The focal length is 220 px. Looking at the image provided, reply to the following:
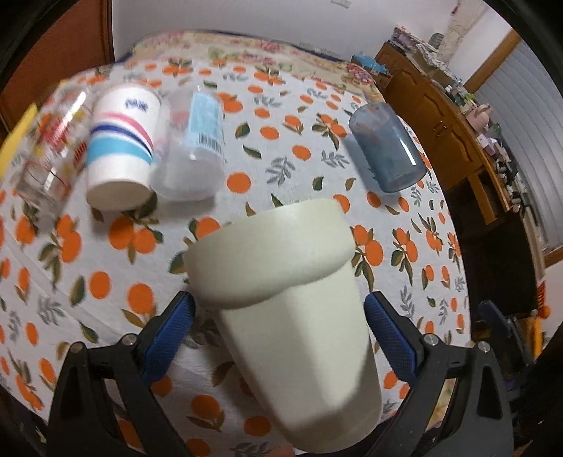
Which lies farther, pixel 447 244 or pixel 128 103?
pixel 447 244

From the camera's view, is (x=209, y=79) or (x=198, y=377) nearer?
(x=198, y=377)

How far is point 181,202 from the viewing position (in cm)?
15.8

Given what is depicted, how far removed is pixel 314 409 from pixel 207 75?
0.35 meters

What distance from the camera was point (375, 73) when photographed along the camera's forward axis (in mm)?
1292

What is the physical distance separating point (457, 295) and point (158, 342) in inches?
13.83

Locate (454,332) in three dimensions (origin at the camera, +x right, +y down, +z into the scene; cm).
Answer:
(24.4, 13.8, 20.5)

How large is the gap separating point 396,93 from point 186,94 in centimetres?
190.2

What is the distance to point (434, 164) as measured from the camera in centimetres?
111.8

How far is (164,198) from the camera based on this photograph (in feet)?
0.51

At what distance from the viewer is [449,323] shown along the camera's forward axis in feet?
0.68

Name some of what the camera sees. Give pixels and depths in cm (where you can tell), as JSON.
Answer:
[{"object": "clear glass", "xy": [49, 148]}, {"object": "white paper cup", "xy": [120, 148], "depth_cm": 10.2}, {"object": "cream cup", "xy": [282, 316], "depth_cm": 8.1}, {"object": "clear plastic cup", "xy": [190, 148]}]

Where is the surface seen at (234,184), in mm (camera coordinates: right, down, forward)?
(-38, -42, 179)

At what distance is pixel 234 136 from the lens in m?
0.20

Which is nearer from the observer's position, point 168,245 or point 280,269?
point 280,269

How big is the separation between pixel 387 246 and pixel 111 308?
0.26 meters

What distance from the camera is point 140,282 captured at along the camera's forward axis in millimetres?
128

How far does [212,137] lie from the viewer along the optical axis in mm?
130
